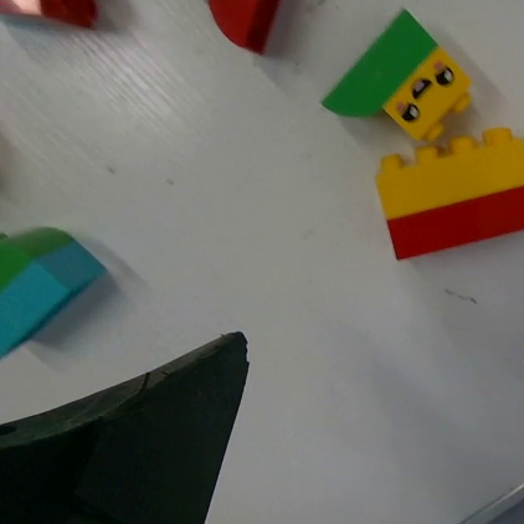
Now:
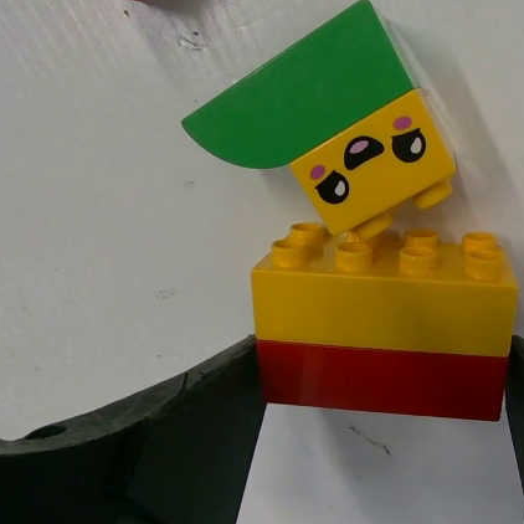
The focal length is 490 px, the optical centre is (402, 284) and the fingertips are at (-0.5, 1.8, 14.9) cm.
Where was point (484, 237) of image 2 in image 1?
[495, 129]
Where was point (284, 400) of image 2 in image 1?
[410, 253]
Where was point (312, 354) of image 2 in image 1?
[420, 218]
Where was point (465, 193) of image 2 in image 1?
[475, 108]
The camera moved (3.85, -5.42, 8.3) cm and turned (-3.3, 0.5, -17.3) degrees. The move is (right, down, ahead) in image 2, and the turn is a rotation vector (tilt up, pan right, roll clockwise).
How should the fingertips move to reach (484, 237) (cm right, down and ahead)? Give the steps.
Match in image 1: (495, 129)
Lens distortion: small
With the camera's turn undone = (495, 129) rotated by (3.3, -0.5, 17.3) degrees = (539, 133)
Shift in y = 133 - 237 = -104 px
Pixels from centre = 133 - 284 = -151 px
Depth = (focal length * move down - pixels from centre * move ahead) / shift = (490 * (-5.42) - (-151) * 8.3) / (-104) = (-2655.8 - (-1253.3)) / (-104) = -1402.5 / (-104) = 13.5 cm
Right of the camera = (x - centre x) * depth / focal length = (484 - 402) * 13.5 / 490 = 2.3 cm
Down from the camera = (y - centre y) * depth / focal length = (237 - 284) * 13.5 / 490 = -1.3 cm
From the fingertips = (right, down, depth) - fingertips = (2.3, -1.3, 13.5) - (-0.5, 1.8, 14.9) = (2.8, -3.1, -1.4) cm
Would the fingertips close on that exact spot? no
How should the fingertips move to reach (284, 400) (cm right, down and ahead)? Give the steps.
Match in image 1: (410, 253)
Lens distortion: small
With the camera's turn undone = (410, 253) rotated by (3.3, -0.5, 17.3) degrees = (419, 228)
Shift in y = 228 - 400 = -172 px
Pixels from centre = 228 - 284 = -56 px
Depth = (focal length * move down - pixels from centre * move ahead) / shift = (490 * (-5.42) - (-56) * 8.3) / (-172) = (-2655.8 - (-464.8)) / (-172) = -2191 / (-172) = 12.7 cm
Right of the camera = (x - centre x) * depth / focal length = (284 - 402) * 12.7 / 490 = -3.1 cm
Down from the camera = (y - centre y) * depth / focal length = (400 - 284) * 12.7 / 490 = 3.0 cm
From the fingertips = (right, down, depth) - fingertips = (-3.1, 3.0, 12.7) - (-0.5, 1.8, 14.9) = (-2.6, 1.2, -2.2) cm
Would the fingertips close on that exact spot? maybe
